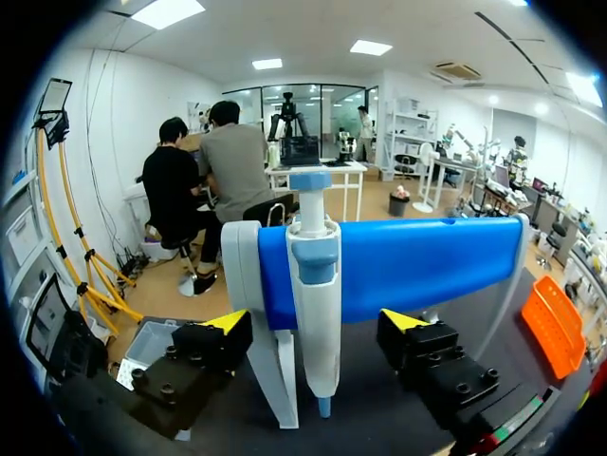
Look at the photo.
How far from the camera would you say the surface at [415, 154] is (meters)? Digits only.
3.825

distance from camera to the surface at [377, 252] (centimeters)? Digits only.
12.2

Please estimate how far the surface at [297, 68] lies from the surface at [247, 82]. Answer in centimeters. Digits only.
136.9

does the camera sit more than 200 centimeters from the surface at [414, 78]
yes

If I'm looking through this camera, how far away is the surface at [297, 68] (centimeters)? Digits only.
355.5

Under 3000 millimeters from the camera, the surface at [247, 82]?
no

